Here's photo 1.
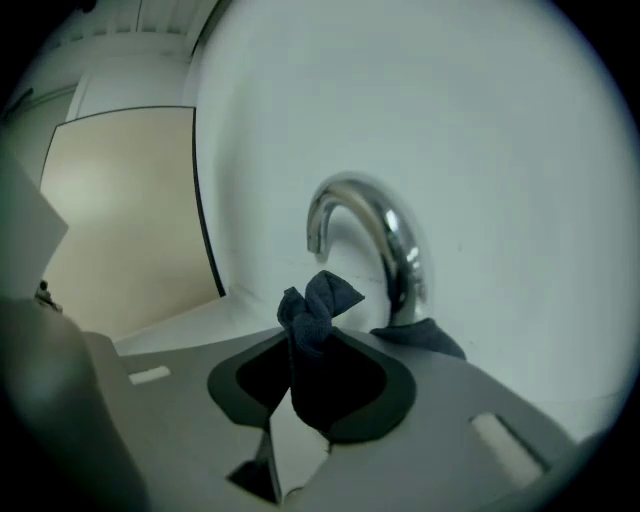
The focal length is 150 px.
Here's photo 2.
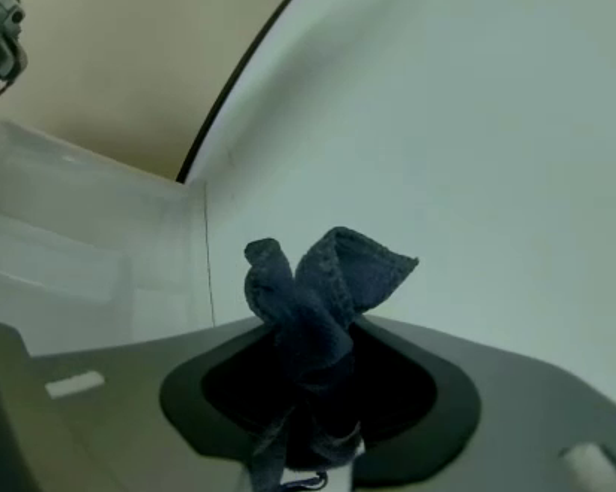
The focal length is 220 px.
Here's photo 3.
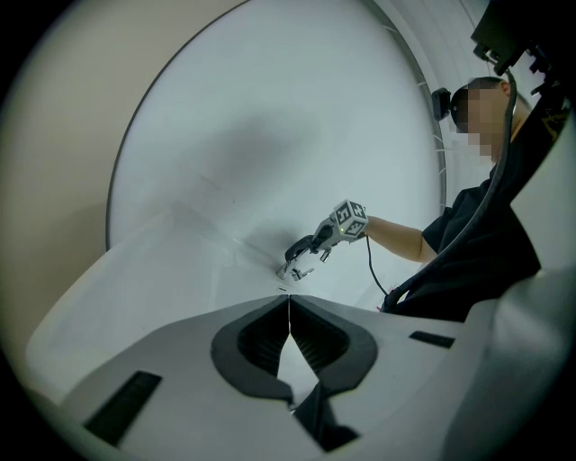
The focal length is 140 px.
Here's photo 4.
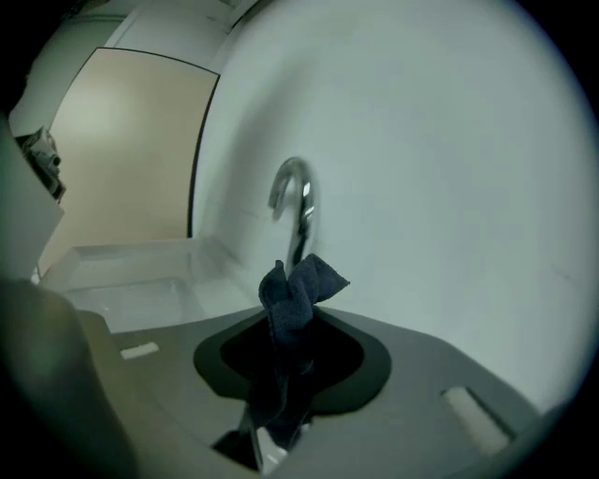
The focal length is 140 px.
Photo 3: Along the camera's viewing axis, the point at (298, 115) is 42.7 centimeters out.
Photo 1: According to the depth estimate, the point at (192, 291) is 56.8 centimeters from the camera.
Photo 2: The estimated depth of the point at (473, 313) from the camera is 11.8 centimeters.
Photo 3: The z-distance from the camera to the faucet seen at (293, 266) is 60.1 centimeters.
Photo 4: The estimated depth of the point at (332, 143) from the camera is 17.5 centimeters.
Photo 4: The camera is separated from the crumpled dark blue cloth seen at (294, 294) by 9.5 centimeters.
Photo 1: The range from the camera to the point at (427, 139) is 8.5 centimeters.
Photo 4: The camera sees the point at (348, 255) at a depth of 17.2 centimeters.
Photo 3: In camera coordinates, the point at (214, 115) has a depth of 33.7 centimeters.
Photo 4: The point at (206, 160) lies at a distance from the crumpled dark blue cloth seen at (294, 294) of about 67.8 centimeters.
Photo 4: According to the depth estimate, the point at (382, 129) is 13.1 centimeters from the camera.
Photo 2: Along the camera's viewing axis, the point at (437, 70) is 14.7 centimeters out.
